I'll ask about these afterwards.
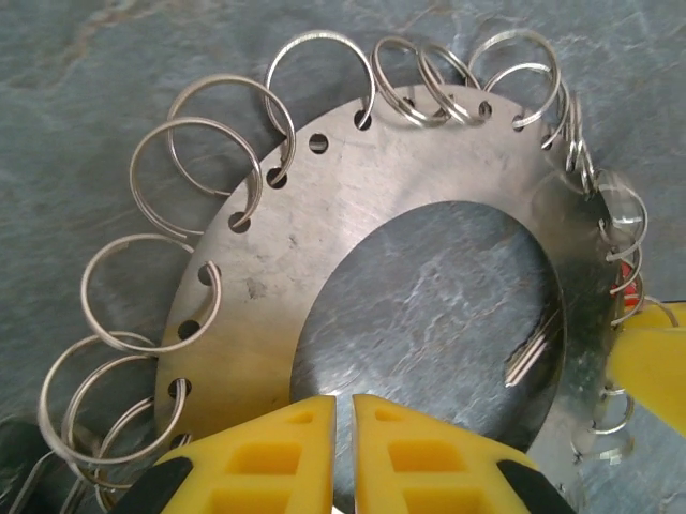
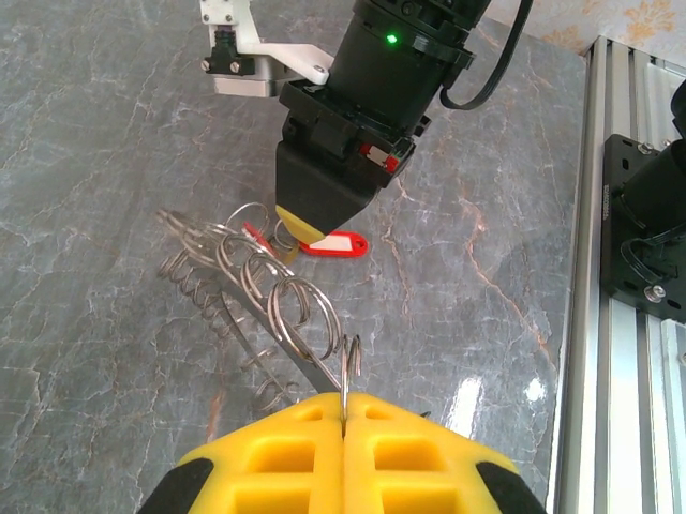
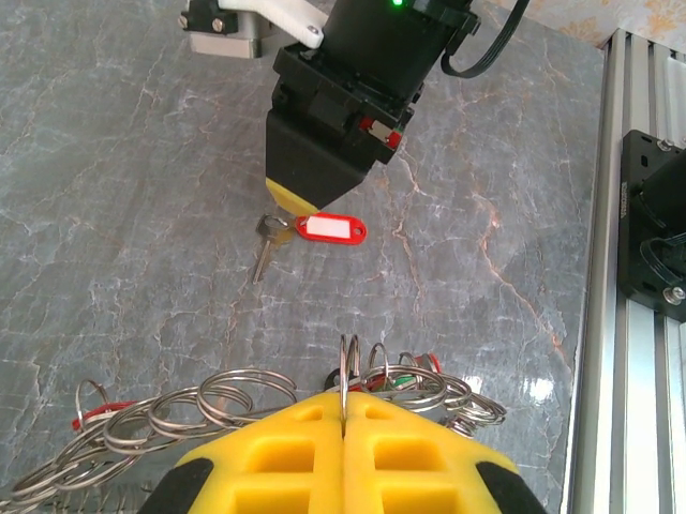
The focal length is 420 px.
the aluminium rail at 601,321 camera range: 0.297 m
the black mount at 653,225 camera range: 0.334 m
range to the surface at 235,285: 0.255 m
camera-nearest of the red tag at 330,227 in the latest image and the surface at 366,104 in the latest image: the surface at 366,104 in the latest image
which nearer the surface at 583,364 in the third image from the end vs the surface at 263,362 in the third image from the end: the surface at 263,362 in the third image from the end
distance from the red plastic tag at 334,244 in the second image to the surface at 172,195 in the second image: 0.119 m
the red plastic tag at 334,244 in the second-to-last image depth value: 0.288 m
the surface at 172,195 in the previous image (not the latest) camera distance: 0.292 m
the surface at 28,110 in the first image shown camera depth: 0.068 m
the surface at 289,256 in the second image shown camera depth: 0.283 m
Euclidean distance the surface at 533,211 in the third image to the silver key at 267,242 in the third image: 0.214 m
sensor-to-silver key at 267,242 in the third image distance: 0.275 m
